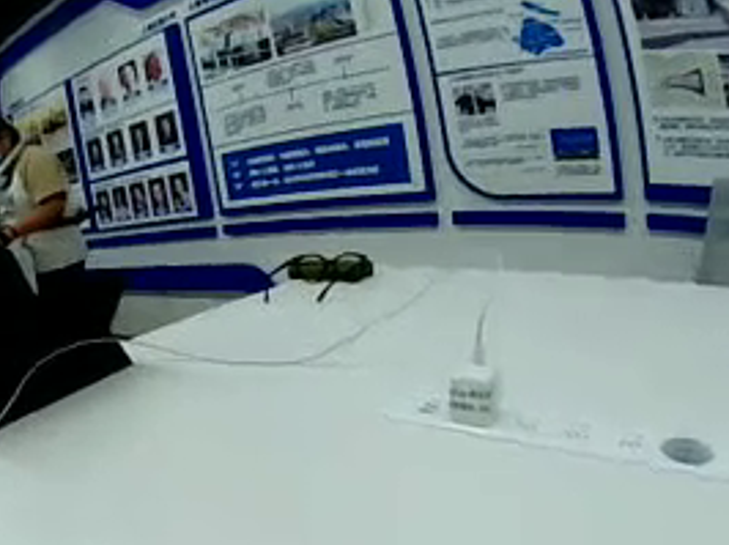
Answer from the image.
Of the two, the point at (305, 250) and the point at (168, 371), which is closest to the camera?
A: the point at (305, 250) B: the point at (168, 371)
B
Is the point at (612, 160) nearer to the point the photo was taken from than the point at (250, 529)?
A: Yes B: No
B
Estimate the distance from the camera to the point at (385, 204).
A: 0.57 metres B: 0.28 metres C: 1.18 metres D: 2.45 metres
D
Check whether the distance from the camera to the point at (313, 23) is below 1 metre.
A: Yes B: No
B
